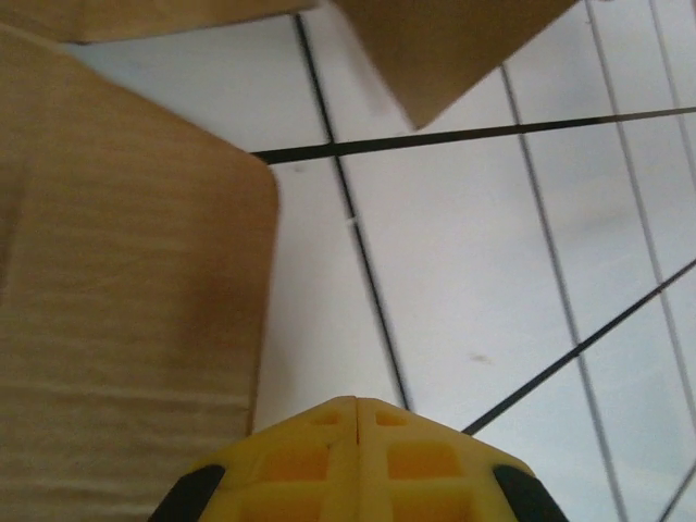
lens-to-surface at (593, 149) distance ... 22.1 cm
camera depth of the surface at (679, 270) ... 26.3 cm
the surface at (226, 297) camera depth ... 10.3 cm
distance from the surface at (226, 297) to the surface at (191, 134) ... 4.0 cm
closer to camera (the surface at (365, 260) vs the surface at (191, 134)) ... the surface at (191, 134)
